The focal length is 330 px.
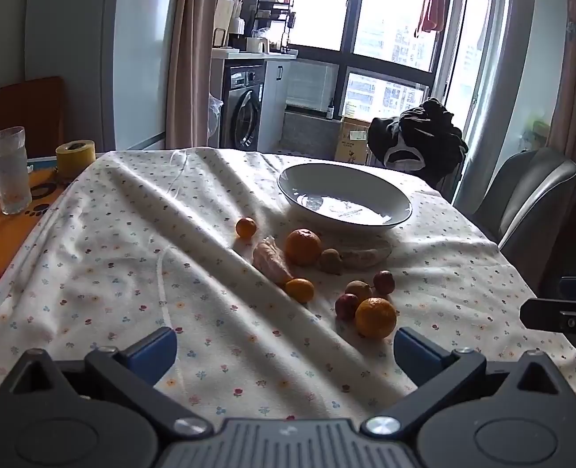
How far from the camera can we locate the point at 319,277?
14.12 inches

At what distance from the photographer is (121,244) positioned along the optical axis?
35.5 cm

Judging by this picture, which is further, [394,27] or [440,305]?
[394,27]

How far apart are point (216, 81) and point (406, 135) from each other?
1.01 meters

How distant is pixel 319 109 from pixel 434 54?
1.19 meters

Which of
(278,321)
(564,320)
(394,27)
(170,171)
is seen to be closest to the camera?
(564,320)

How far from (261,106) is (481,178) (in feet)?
5.13

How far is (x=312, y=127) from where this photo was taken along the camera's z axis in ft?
9.40

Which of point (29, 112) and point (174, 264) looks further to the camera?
point (29, 112)

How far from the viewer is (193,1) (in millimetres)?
1039

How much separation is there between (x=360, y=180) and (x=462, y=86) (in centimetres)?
185.8

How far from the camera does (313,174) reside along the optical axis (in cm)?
54.1

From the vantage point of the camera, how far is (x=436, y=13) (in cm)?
164.3

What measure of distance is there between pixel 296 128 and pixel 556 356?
9.444 ft

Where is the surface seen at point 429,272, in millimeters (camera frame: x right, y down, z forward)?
(182, 48, 394)

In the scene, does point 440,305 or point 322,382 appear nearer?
point 322,382

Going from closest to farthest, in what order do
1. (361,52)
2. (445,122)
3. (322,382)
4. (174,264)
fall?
1. (322,382)
2. (174,264)
3. (445,122)
4. (361,52)

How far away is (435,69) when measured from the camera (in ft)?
7.69

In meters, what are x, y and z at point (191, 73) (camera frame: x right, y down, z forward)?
(-0.396, -0.672, 1.211)

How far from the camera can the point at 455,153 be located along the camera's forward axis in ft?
4.02

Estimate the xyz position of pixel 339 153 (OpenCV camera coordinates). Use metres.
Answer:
(0.426, -0.662, 2.631)

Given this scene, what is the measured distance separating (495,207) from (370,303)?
124.6 cm

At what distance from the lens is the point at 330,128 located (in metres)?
2.81
